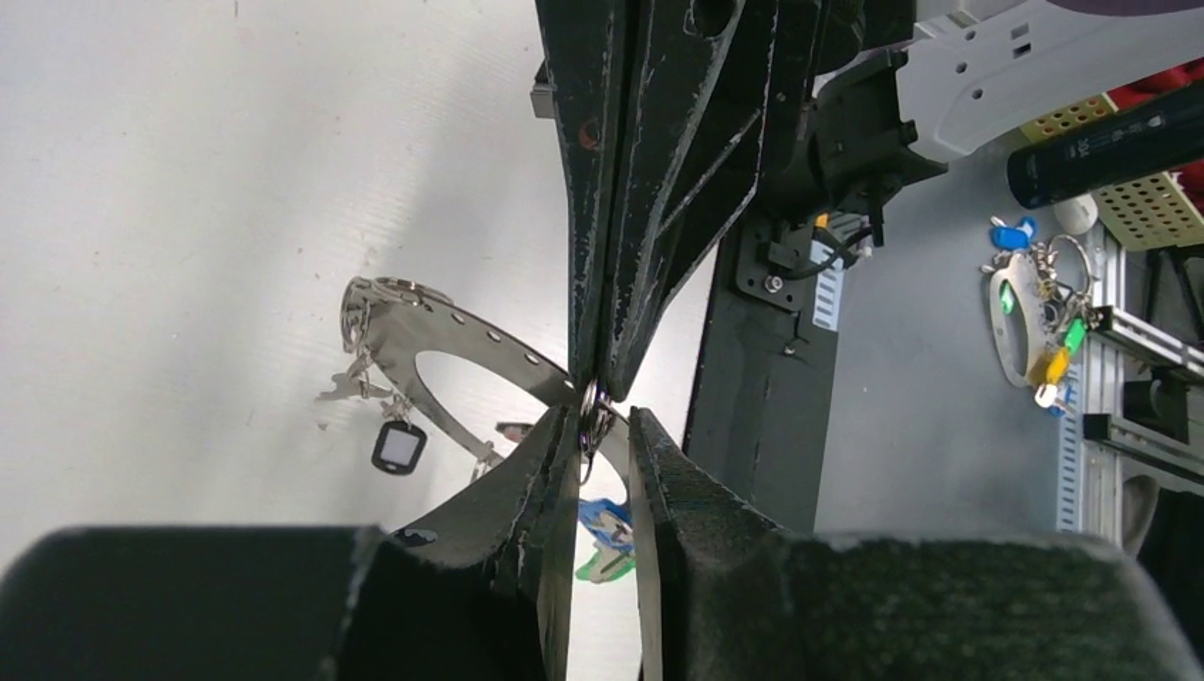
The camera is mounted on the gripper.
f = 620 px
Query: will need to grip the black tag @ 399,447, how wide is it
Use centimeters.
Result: Around 2.6 cm
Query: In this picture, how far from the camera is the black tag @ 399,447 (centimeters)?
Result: Around 35.7 cm
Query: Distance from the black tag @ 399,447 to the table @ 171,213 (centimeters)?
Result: Around 17.4 cm
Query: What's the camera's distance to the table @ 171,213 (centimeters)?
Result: Around 32.4 cm
